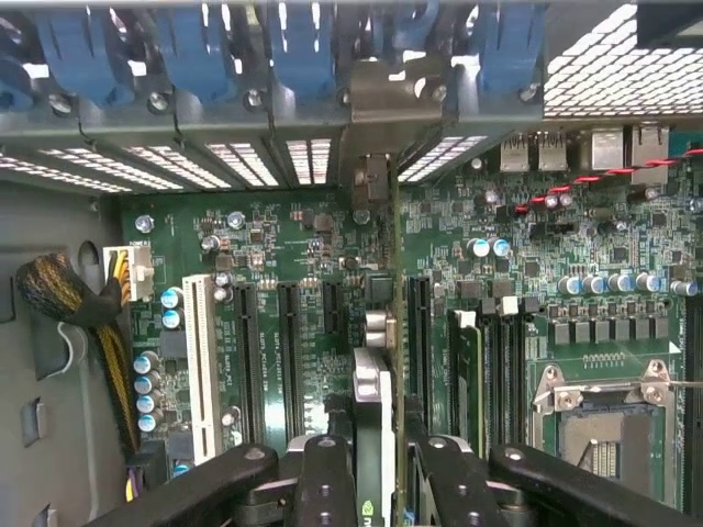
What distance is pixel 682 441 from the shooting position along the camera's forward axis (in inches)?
8.78

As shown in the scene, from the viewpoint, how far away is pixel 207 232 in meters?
0.20

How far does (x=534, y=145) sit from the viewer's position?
19.7cm

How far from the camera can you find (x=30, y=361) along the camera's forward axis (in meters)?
0.14

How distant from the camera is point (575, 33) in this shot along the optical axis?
0.326 feet

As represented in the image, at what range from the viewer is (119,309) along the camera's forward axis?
156mm

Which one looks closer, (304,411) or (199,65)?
(199,65)

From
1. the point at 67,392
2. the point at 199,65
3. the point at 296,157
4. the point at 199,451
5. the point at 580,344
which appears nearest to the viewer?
the point at 199,65

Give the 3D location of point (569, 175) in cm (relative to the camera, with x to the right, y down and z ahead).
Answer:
(10.4, -4.5, 20.4)

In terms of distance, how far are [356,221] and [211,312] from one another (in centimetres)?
7.9

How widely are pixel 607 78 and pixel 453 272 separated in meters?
0.10

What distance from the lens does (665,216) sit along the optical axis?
216mm

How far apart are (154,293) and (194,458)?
0.08 meters

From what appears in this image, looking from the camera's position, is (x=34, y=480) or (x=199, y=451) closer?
(x=34, y=480)

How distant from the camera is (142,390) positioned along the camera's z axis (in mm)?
197

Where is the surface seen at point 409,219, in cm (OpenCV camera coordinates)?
(2.8, -2.4, 20.8)

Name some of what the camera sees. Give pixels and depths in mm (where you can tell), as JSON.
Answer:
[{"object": "braided power cable", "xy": [66, 302]}, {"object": "blue retention clips", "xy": [302, 56], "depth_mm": 82}, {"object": "gpu", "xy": [374, 434]}, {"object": "green motherboard", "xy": [287, 235], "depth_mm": 204}, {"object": "cpu socket", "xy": [599, 412], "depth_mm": 218}]

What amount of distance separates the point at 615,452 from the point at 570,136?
0.16 m
